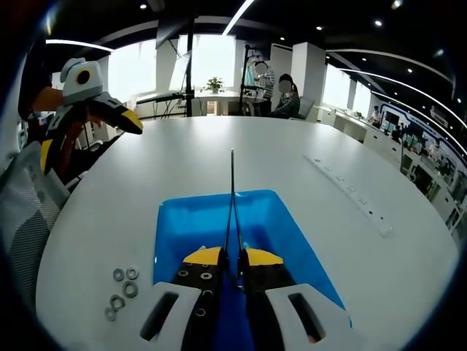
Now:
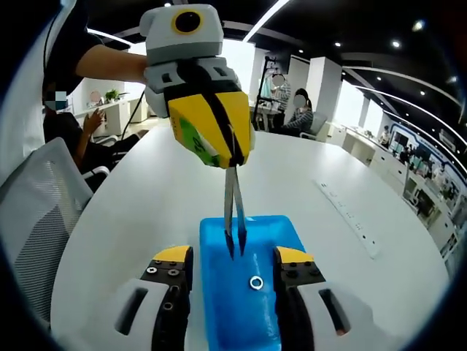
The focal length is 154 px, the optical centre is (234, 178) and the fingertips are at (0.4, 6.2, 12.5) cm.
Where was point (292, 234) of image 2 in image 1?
[282, 211]
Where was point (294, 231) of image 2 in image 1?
[284, 208]
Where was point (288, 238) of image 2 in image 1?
[278, 216]
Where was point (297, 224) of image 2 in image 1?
[288, 200]
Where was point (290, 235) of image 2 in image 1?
[280, 212]
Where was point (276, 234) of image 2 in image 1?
[264, 212]
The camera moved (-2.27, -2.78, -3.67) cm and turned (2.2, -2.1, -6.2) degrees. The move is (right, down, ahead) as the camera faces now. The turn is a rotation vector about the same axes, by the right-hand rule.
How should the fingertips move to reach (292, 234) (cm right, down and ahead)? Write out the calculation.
Same point in image 1: (282, 211)
Lens distortion: too large to triangulate
Depth ~ 18.6 cm
Right of the camera ~ 7.7 cm
Down from the camera ~ 7.4 cm
Offset = (right, down, depth) - fingertips = (7.7, 7.4, 18.6) - (0.4, 6.2, 12.5) = (7.3, 1.2, 6.1) cm
Between the fingers? no
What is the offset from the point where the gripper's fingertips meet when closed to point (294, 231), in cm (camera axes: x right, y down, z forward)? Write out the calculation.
Same point in image 1: (284, 208)
Lens distortion: too large to triangulate
Depth ~ 18.4 cm
Right of the camera ~ 7.9 cm
Down from the camera ~ 6.9 cm
Offset = (right, down, depth) - fingertips = (7.9, 6.9, 18.4) - (0.4, 6.2, 12.5) = (7.5, 0.7, 5.9) cm
Between the fingers? no
